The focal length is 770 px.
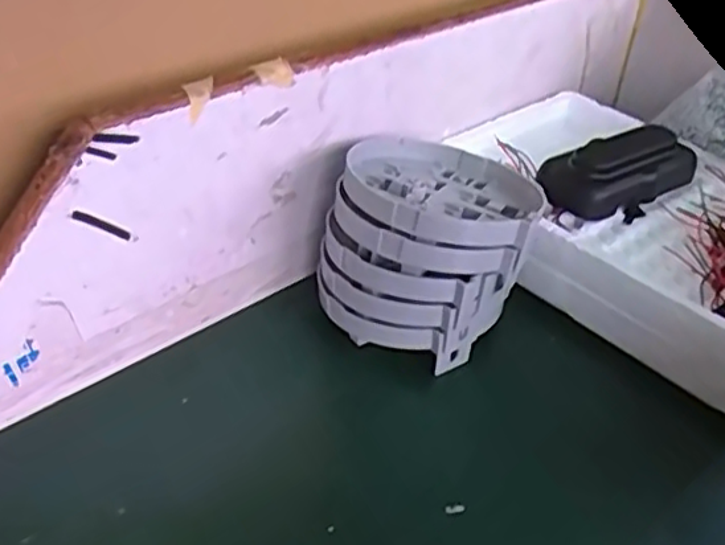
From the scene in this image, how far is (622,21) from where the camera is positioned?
1.941ft

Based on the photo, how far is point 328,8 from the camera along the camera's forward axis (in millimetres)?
497

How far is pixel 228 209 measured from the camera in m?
0.396

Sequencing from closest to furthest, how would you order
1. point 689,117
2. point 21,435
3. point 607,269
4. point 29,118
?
point 29,118, point 21,435, point 607,269, point 689,117

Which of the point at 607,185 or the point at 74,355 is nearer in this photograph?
the point at 74,355

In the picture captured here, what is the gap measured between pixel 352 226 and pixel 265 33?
135 mm

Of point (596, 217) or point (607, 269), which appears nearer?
point (607, 269)

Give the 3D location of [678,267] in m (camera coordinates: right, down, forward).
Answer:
(0.174, -0.003, 0.421)

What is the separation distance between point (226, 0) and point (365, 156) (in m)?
0.108

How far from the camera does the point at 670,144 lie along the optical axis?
1.571 ft

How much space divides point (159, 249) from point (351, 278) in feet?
0.321

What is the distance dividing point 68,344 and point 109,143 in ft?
0.336

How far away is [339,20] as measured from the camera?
1.682 ft

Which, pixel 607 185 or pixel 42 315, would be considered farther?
pixel 607 185

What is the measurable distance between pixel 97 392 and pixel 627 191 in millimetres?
319

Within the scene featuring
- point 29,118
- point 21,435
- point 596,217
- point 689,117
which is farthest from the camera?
point 689,117

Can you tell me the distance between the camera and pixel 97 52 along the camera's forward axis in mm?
313

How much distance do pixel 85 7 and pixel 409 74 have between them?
22.1 centimetres

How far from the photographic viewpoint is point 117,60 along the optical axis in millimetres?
335

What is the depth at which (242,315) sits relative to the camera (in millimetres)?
439

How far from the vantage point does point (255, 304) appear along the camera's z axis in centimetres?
44.4

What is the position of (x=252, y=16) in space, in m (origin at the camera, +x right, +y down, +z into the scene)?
(-0.061, -0.142, 0.424)

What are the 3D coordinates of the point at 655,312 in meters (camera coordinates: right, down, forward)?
(0.150, 0.021, 0.392)
